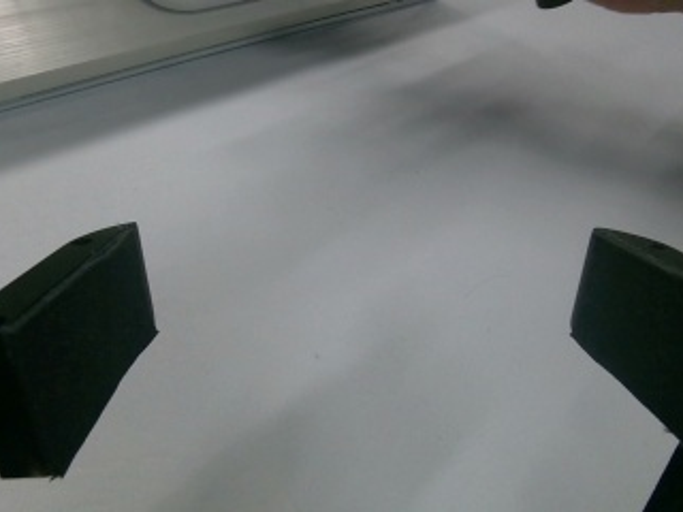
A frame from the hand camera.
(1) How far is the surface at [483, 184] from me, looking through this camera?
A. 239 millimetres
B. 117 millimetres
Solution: A
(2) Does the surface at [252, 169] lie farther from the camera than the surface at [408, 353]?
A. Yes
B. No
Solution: A
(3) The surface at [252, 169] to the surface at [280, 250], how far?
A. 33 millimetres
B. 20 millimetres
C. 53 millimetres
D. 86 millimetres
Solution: C
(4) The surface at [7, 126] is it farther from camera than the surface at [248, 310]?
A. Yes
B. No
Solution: A
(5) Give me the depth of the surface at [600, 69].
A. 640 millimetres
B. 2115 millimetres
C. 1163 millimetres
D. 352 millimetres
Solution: D
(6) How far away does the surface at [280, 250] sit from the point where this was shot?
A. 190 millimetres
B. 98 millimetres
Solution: A
